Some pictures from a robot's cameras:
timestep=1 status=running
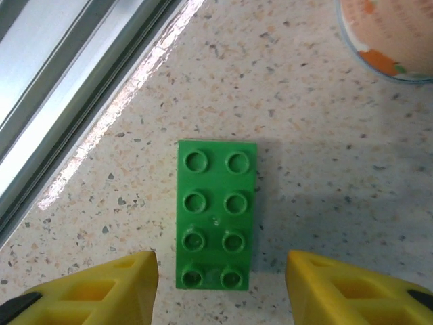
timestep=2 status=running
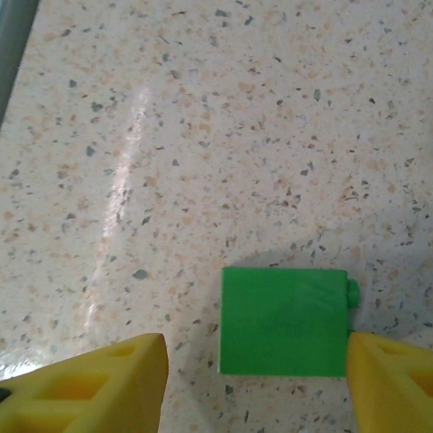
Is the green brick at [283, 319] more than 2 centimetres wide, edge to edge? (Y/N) Y.
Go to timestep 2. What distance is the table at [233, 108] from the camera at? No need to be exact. Around 13 centimetres.
